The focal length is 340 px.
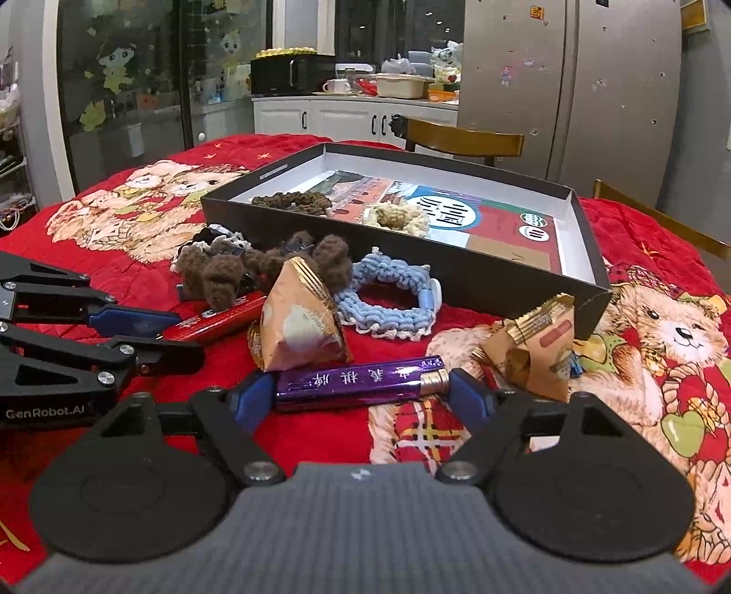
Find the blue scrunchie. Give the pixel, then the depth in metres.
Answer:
(389,302), 0.214 metres

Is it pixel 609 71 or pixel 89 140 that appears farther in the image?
pixel 89 140

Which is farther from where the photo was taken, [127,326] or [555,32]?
[555,32]

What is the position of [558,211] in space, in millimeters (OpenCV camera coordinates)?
(221, -88, 332)

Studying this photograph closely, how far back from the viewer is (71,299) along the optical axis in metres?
0.132

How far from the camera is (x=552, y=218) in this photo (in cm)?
32.4

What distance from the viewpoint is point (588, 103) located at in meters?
0.935

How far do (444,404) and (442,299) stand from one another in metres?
0.088

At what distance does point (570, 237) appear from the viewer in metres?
0.283

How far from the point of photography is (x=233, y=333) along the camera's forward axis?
0.191m

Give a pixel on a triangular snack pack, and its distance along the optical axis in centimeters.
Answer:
(299,327), 13.4 centimeters

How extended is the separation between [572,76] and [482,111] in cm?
40.9

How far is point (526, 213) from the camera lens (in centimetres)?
33.0

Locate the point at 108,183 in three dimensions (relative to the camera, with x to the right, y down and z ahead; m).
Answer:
(-0.452, -0.189, 0.462)

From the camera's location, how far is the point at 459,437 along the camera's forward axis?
139 mm

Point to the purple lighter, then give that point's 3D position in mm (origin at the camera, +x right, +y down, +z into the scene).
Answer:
(361, 382), at (0, 38, 139)

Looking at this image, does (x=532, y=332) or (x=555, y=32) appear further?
(x=555, y=32)

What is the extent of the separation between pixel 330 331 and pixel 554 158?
1.357m

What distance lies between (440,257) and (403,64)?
5.962ft

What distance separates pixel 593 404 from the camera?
2.93 inches
